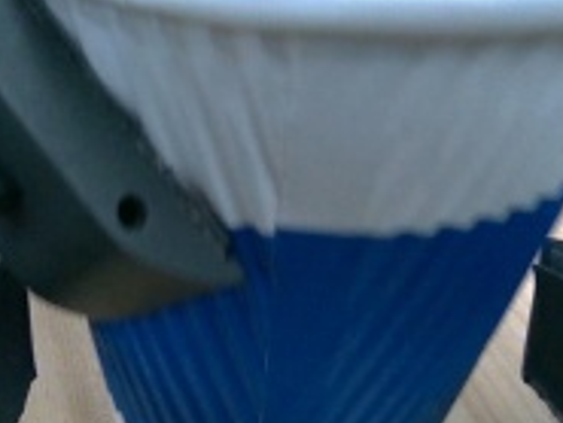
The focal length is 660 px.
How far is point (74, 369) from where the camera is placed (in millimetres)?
161

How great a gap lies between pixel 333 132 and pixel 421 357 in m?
0.037

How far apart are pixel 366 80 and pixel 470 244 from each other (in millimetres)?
23

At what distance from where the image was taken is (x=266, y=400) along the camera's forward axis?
2.49 inches

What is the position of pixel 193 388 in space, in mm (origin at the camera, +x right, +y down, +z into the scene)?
(-10, 19, 70)

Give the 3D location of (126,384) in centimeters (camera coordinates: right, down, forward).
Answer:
(-2.0, 2.3, 8.4)

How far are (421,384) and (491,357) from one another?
12.5 centimetres

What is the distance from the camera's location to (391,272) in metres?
0.065

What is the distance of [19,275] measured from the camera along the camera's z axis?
0.167 ft

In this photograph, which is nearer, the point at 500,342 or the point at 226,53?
the point at 226,53

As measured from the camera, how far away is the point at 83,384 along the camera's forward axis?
0.519 feet

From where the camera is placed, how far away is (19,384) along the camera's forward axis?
102 millimetres

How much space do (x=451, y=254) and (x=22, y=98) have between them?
42 millimetres

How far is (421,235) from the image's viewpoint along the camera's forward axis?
2.48 inches

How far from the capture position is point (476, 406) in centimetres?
18.0

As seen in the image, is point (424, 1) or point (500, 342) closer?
point (424, 1)

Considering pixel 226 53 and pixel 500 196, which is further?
pixel 500 196
